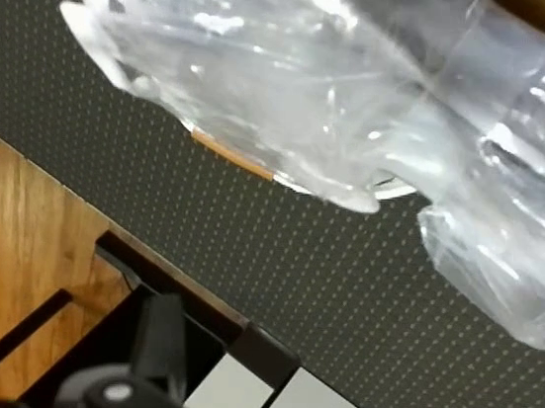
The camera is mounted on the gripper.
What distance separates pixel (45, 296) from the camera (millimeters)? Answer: 2050 millimeters
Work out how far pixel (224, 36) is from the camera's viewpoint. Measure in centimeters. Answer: 20.5 centimeters
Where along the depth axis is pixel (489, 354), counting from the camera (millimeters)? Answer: 1249 millimeters
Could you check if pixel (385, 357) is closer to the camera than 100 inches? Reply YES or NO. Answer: YES
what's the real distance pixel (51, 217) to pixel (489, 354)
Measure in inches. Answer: 43.4 inches
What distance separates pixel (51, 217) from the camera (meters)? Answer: 1.803 meters
